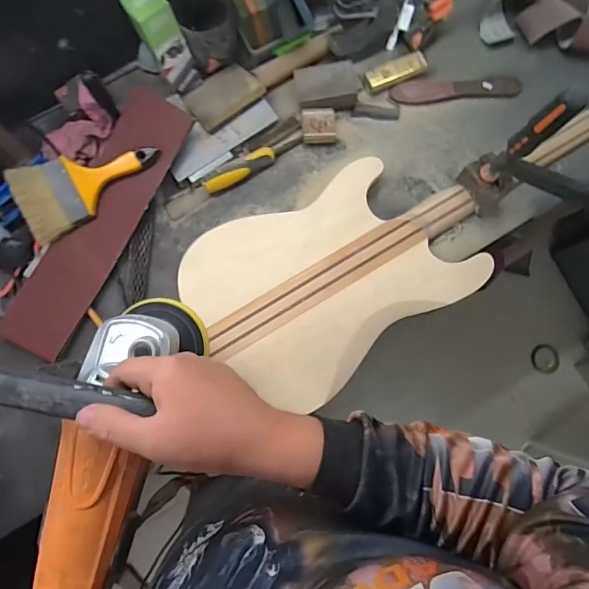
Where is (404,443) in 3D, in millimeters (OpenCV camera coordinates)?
(87, 118, 340)

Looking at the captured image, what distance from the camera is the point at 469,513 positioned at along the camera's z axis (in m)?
0.311

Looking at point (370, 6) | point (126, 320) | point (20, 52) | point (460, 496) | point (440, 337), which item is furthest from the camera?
point (440, 337)

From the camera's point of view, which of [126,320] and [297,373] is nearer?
[126,320]

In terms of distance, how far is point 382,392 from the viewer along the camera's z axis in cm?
143.9

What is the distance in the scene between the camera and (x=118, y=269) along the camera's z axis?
0.703 meters

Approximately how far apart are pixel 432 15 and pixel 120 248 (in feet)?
2.109

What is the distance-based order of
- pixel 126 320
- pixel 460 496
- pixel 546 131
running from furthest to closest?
pixel 546 131
pixel 126 320
pixel 460 496

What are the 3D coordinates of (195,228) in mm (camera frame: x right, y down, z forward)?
(-166, -111, 724)

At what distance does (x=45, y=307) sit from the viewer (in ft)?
2.233

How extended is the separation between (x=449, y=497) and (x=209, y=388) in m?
0.195

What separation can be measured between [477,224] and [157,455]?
0.635m

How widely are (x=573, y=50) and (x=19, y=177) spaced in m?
0.931

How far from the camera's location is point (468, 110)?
745 millimetres

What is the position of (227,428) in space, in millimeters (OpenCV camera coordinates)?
(-49, 98, 314)

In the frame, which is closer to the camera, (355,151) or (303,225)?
(303,225)

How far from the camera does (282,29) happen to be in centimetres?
69.8

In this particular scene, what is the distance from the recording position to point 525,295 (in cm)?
147.3

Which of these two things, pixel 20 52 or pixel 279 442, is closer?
pixel 279 442

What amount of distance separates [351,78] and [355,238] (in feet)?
0.932

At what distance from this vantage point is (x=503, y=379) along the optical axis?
145.8cm

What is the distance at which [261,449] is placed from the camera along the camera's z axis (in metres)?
0.312

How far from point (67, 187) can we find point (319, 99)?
16.72 inches
